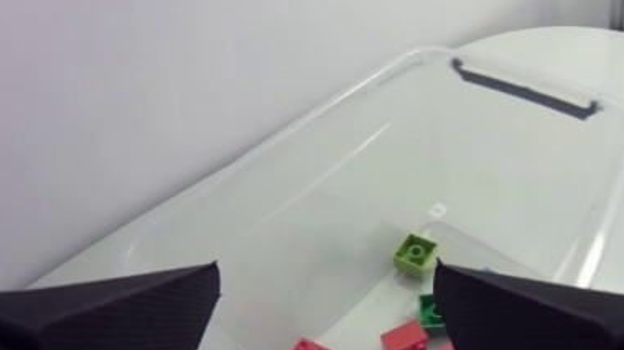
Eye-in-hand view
Q: Which is at a greater distance from the camera, the spot at 178,35 or the spot at 412,76?
A: The spot at 178,35 is further away.
Q: In this image, which is closer: the spot at 32,66 or the container at pixel 522,155?
A: That would be the container at pixel 522,155.
Q: What depth does the camera see the spot at 93,68 at? Measure in mm.
A: Looks like 384 mm.
Q: Find the distance between the spot at 603,40 and the camera. Measure in mm.
A: Depth: 587 mm.
Q: What is the distance between the camera and the spot at 275,349? Measure in mm.
A: Looks like 274 mm.
Q: What's the z-distance of the spot at 280,275 from the camera? Measure in mm.
A: About 253 mm from the camera.
